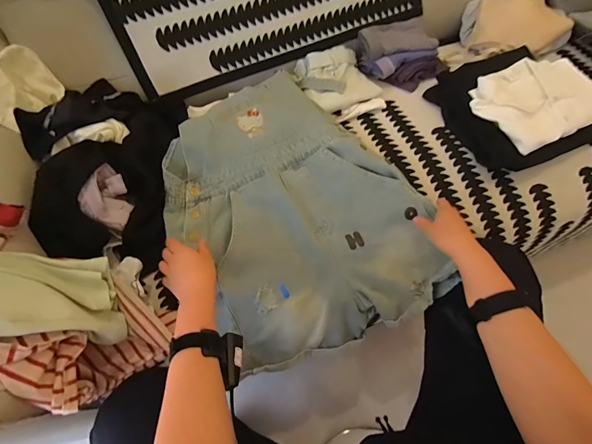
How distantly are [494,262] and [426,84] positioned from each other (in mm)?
488

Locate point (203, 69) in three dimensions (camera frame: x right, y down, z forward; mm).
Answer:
(-208, -343, 740)

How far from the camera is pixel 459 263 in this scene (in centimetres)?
45.9

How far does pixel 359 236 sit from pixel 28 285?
0.489m

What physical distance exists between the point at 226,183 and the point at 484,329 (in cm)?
47.4

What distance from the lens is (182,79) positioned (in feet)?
2.412

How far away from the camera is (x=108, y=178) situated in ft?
1.865

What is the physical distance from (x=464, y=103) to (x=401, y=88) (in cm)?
15.1

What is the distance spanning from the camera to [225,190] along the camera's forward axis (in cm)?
62.1

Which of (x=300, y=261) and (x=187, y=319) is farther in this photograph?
(x=300, y=261)

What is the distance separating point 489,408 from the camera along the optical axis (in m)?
0.406

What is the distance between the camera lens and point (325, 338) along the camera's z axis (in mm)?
588

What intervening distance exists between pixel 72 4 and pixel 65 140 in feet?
0.872

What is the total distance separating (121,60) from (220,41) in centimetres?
21.1

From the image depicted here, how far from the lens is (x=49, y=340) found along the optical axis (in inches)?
16.08

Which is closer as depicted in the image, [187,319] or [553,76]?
[187,319]

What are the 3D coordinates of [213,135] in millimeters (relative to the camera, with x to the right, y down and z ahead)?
(-159, -166, 633)

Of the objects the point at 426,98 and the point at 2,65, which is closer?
the point at 2,65

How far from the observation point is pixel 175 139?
63.0 centimetres

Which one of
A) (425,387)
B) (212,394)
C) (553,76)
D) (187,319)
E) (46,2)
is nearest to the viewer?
(212,394)

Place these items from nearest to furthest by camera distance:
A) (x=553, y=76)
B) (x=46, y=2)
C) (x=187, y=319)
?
1. (x=187, y=319)
2. (x=46, y=2)
3. (x=553, y=76)

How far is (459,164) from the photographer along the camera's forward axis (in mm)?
661

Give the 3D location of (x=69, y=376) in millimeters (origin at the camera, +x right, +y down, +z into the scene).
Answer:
(-293, 199, 425)
